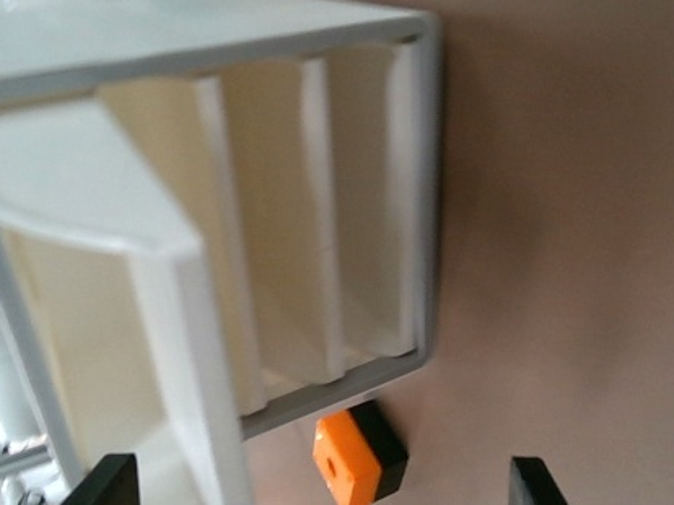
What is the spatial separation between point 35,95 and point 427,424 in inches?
16.36

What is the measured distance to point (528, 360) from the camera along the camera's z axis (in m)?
0.414

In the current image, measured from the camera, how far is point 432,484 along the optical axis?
1.926ft

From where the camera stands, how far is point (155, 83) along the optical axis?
340 millimetres

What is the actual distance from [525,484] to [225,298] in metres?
0.304

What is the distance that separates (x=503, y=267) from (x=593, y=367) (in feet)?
0.284

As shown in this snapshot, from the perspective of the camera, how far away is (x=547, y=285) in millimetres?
380

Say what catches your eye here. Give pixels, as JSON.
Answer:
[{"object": "cabinet", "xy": [189, 207]}]

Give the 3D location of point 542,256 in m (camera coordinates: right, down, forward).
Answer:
(0.125, 0.002, 0.378)

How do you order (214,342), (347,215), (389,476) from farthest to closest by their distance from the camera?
(389,476)
(347,215)
(214,342)

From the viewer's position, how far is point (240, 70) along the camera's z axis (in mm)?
366

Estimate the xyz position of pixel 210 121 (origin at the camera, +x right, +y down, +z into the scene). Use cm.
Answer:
(-7.0, -7.3, 35.6)

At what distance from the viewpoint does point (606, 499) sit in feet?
1.239

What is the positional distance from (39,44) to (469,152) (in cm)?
26.8

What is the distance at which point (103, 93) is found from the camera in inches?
13.12

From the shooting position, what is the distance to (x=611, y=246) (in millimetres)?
328

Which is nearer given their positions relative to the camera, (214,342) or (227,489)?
(214,342)

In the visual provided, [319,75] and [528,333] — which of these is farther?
[528,333]
